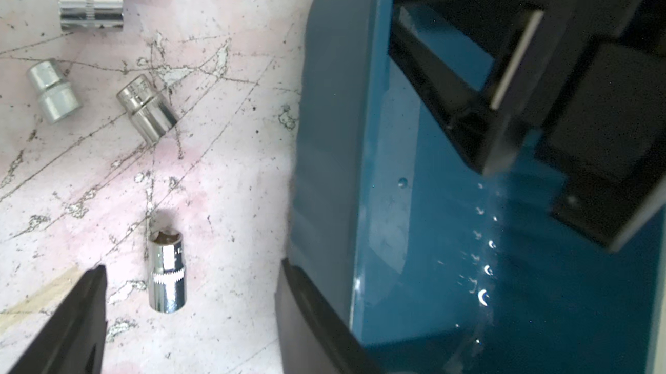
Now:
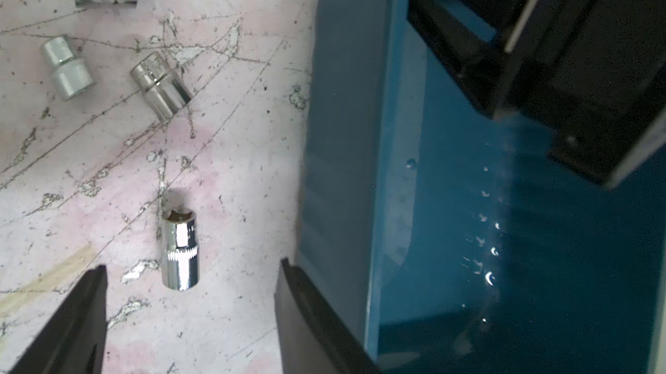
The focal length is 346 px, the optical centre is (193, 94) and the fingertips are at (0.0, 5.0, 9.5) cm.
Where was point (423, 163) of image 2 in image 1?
[417, 181]
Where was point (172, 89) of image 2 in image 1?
[158, 112]
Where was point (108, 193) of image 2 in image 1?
[96, 214]
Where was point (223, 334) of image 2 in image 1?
[211, 354]
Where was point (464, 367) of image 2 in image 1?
out of view
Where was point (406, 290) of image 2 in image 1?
[398, 309]
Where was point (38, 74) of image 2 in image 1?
[25, 97]
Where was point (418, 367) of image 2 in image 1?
out of view
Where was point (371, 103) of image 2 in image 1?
[354, 132]
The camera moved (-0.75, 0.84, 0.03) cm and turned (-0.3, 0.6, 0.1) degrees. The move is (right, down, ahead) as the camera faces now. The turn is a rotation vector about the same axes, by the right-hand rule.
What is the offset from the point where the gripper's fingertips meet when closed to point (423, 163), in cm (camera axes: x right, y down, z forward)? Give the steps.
Same point in image 1: (417, 181)
Lens distortion: small
Corrected for the turn = (417, 181) rotated by (0.3, -0.6, -0.1) degrees = (412, 178)
Parallax in y = 178 − 163 = 15 px
Pixels from centre = 178 − 94 = 84 px
Depth = (focal length × move down − pixels from centre × move ahead) / parallax = (346 × 0.84 − 84 × 0.03) / 15 = (290.64 − 2.52) / 15 = 288.12 / 15 = 19.2 cm
Right of the camera ≈ 12.8 cm
Down from the camera ≈ 3.6 cm
From the fingertips = (right, down, depth) − fingertips = (12.8, 3.6, 19.2) − (0.0, 5.0, 9.5) = (12.8, -1.4, 9.7) cm
Would closing now pinch that exact spot? no
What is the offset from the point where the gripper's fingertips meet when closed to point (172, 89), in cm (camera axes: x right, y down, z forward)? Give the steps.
Same point in image 1: (158, 112)
Lens distortion: small, but non-square pixels can throw off triangulation
Depth ≈ 14.8 cm
Right of the camera = (x − centre x) × depth / focal length = (172 − 193) × 14.8 / 346 = -0.9 cm
Down from the camera = (y − centre y) × depth / focal length = (89 − 94) × 14.8 / 346 = -0.2 cm
From the fingertips = (right, down, depth) − fingertips = (-0.9, -0.2, 14.8) − (0.0, 5.0, 9.5) = (-0.9, -5.2, 5.3) cm
Would closing now pinch that exact spot? no
